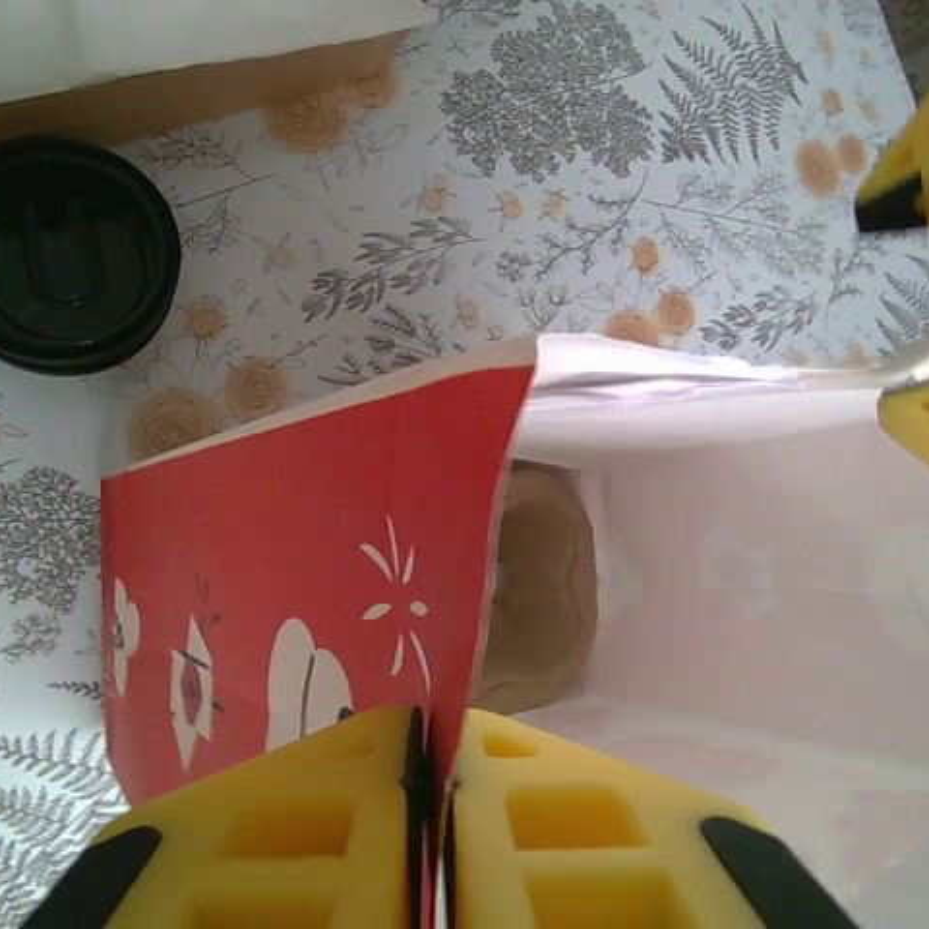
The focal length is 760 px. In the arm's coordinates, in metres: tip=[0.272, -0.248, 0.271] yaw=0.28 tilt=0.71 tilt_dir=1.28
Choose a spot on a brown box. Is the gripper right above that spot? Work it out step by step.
Brown box: pixel (157, 88)
Where the gripper would land: (345, 699)
Error right in the image ≈ -0.020 m
Error up in the image ≈ 0.212 m
Image right, in the arm's axes = (cos(yaw), sin(yaw)) = (cos(0.28), sin(0.28)) = (0.961, 0.276)
Image up, in the arm's axes = (-sin(yaw), cos(yaw)) = (-0.276, 0.961)
Move = error right × image right + error up × image up = -0.020 × (0.961, 0.276) + 0.212 × (-0.276, 0.961) = (-0.078, 0.198) m
Goal = tip + move = (0.272, -0.248) + (-0.078, 0.198) = (0.194, -0.050) m
Length of the move = √((-0.078)² + 0.198²) = 0.213 m
Lined up (within 0.02 m)? 0.213 ≥ 0.02, so no
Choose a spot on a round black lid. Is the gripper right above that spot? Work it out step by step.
Round black lid: pixel (53, 252)
Where the gripper would land: (345, 699)
Error right in the image ≈ -0.056 m
Error up in the image ≈ 0.147 m
Image right, in the arm's axes = (cos(yaw), sin(yaw)) = (cos(0.28), sin(0.28)) = (0.961, 0.276)
Image up, in the arm's axes = (-sin(yaw), cos(yaw)) = (-0.276, 0.961)
Move = error right × image right + error up × image up = -0.056 × (0.961, 0.276) + 0.147 × (-0.276, 0.961) = (-0.094, 0.126) m
Goal = tip + move = (0.272, -0.248) + (-0.094, 0.126) = (0.178, -0.122) m
Length of the move = √((-0.094)² + 0.126²) = 0.157 m
Lined up (within 0.02 m)? 0.157 ≥ 0.02, so no
